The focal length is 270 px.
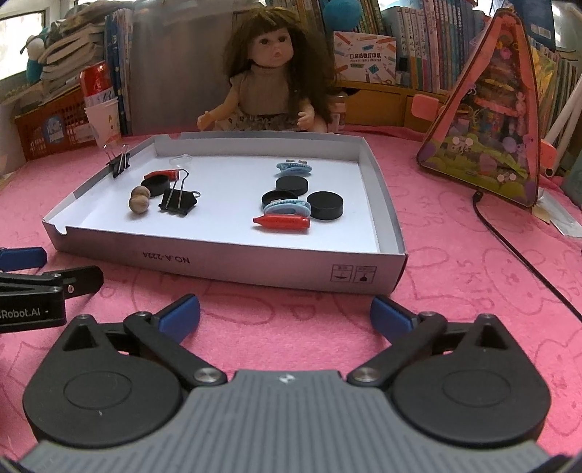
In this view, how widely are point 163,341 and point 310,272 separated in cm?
10.4

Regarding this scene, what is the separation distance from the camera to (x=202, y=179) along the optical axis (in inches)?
11.69

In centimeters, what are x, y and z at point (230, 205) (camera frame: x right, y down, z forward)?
(-5.4, -2.5, 25.3)

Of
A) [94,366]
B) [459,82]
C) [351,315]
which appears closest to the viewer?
[94,366]

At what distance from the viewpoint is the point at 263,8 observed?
0.304 metres

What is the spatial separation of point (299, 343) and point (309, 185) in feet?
0.591

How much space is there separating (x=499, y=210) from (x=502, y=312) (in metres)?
0.170

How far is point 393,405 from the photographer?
46 mm

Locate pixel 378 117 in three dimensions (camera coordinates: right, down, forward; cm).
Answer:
(16.9, -21.2, 45.4)

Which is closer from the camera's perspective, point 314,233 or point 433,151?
point 314,233

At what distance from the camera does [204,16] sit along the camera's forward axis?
0.378 meters

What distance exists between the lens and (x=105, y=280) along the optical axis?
0.560ft

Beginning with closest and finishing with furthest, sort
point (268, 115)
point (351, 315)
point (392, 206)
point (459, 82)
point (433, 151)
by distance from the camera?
point (351, 315), point (392, 206), point (459, 82), point (433, 151), point (268, 115)

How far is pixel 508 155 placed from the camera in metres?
0.251

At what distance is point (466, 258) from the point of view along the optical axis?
0.632 feet

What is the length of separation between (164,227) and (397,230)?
0.190 metres

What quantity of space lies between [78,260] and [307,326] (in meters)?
0.200

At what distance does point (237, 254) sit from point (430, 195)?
0.232 metres

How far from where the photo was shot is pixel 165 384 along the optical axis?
4.9cm

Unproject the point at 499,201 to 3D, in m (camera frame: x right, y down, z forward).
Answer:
(0.273, -0.039, 0.270)

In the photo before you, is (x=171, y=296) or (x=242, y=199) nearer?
(x=171, y=296)

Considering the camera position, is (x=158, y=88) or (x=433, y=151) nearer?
(x=433, y=151)

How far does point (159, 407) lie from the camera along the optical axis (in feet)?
0.139
